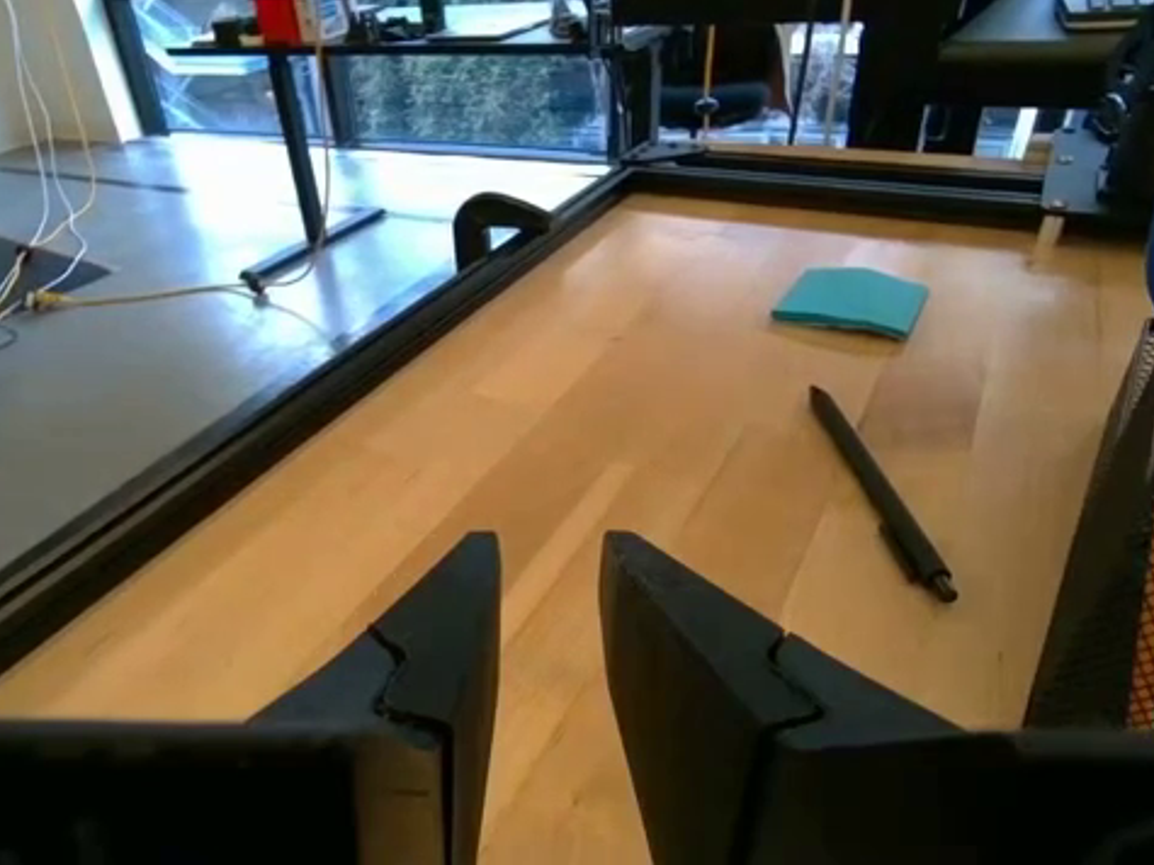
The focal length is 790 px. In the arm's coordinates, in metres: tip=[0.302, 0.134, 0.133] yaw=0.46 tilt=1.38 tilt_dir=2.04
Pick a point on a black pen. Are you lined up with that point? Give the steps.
Black pen: at (880, 492)
Spot straight below the gripper: below the image
Error right in the image ≈ 0.149 m
Error up in the image ≈ 0.183 m
Image right, in the arm's axes = (cos(yaw), sin(yaw)) = (cos(0.46), sin(0.46)) = (0.896, 0.444)
Image up, in the arm's axes = (-sin(yaw), cos(yaw)) = (-0.444, 0.896)
Move = error right × image right + error up × image up = 0.149 × (0.896, 0.444) + 0.183 × (-0.444, 0.896) = (0.052, 0.230) m
Target = tip + move = (0.302, 0.134) + (0.052, 0.230) = (0.354, 0.364) m
Length of the move = √(0.052² + 0.230²) = 0.236 m
Lined up (within 0.02 m)? 0.236 ≥ 0.02, so no
